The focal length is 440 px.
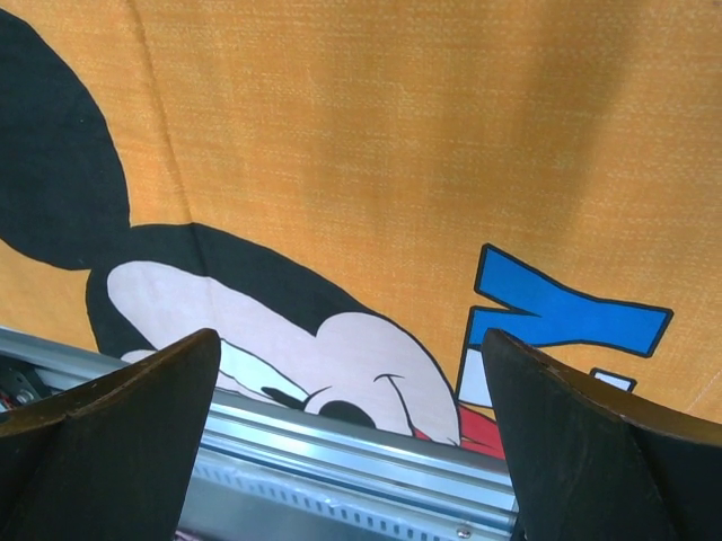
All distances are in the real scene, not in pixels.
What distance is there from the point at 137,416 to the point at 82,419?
18mm

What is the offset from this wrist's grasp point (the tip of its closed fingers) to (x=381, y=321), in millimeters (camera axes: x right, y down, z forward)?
(14, 3, 67)

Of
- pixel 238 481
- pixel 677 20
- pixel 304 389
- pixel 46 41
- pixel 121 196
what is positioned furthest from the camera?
pixel 238 481

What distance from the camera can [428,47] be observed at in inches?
5.34

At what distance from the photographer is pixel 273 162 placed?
0.18 m

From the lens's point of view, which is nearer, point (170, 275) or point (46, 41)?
point (46, 41)

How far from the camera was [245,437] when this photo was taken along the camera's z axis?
34.4 cm

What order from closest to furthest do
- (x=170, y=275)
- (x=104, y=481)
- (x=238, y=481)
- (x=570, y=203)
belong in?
(x=104, y=481), (x=570, y=203), (x=170, y=275), (x=238, y=481)

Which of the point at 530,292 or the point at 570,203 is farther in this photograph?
the point at 530,292

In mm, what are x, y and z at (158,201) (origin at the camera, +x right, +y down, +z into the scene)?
(-98, -35, 212)

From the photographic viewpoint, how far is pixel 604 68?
124mm

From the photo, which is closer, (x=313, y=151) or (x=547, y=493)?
(x=547, y=493)

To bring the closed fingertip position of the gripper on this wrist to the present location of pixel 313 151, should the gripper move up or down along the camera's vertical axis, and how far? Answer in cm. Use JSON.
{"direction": "up", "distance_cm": 6.7}

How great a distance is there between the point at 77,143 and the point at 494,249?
0.641ft

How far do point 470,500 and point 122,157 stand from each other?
0.30 m

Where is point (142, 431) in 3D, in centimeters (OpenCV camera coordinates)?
(-4.7, 3.4, 9.5)

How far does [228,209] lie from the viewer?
201mm

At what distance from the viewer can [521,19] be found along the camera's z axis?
0.12 meters

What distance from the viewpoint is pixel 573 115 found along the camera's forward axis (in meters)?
0.14

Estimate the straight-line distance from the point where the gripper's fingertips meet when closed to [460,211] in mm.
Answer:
63

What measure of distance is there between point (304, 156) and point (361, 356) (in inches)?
4.46

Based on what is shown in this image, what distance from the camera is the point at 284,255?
0.21 metres

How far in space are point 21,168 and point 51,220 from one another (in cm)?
3.2

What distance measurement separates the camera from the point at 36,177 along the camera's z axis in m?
0.23

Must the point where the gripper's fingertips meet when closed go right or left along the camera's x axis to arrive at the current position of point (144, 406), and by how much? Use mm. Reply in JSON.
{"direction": "left", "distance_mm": 43}

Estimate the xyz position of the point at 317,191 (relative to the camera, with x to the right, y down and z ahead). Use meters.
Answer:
(-0.018, -0.034, 0.181)

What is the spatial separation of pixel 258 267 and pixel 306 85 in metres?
0.10
